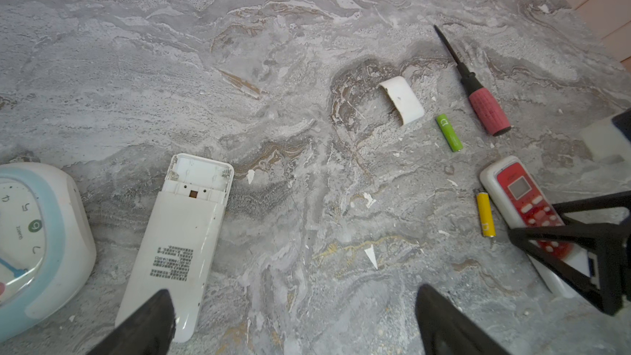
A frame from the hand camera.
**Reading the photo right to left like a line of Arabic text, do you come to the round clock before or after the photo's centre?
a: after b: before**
a

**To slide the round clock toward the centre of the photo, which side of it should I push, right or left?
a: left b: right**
a

